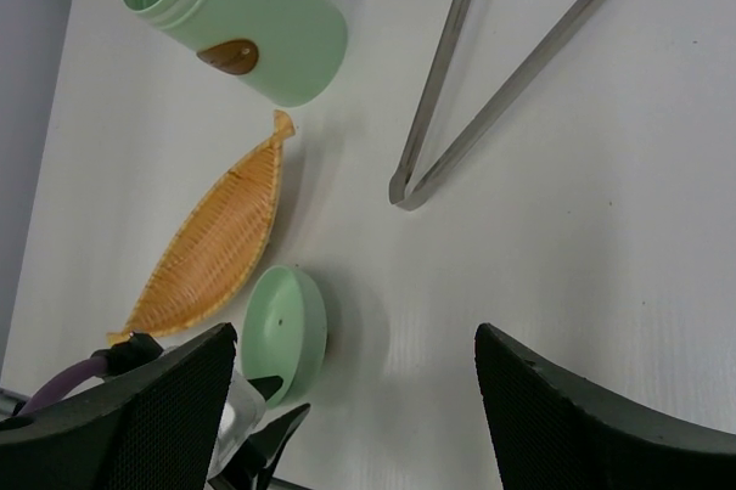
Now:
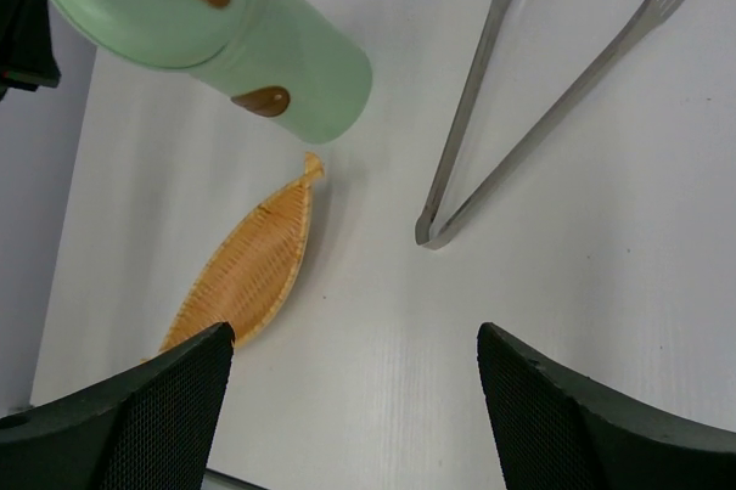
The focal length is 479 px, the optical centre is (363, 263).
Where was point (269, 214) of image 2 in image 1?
[240, 179]
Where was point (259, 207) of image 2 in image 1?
[229, 172]
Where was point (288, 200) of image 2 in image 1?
[259, 162]
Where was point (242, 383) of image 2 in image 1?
hidden
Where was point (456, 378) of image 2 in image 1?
[432, 342]
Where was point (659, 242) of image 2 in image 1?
[643, 191]
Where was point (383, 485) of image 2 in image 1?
[357, 457]
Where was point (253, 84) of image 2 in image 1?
[219, 36]
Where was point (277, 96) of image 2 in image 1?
[245, 51]
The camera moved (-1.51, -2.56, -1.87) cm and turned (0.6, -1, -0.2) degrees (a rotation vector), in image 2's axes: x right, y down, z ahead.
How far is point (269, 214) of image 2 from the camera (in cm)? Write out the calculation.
In image 1: (240, 179)
Lens distortion: small
Without the rotation = (240, 179) rotated by (-0.6, 1, 0.2) degrees = (249, 184)
Parallax in y = 184 - 214 = -30 px
Pixels from centre = 184 - 263 = -79 px
Depth = (focal length * move down - pixels from centre * move ahead) / parallax = (479 * (-2.56) - (-79) * (-1.87)) / (-30) = (-1226.24 - 147.73) / (-30) = -1373.97 / (-30) = 45.8 cm
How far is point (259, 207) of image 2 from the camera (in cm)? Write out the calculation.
In image 1: (229, 172)
Lens distortion: small
Without the rotation = (229, 172) rotated by (-0.6, 1, 0.2) degrees = (239, 177)
Parallax in y = 177 - 207 = -30 px
Pixels from centre = 177 - 263 = -86 px
Depth = (focal length * move down - pixels from centre * move ahead) / parallax = (479 * (-2.56) - (-86) * (-1.87)) / (-30) = (-1226.24 - 160.82) / (-30) = -1387.06 / (-30) = 46.2 cm
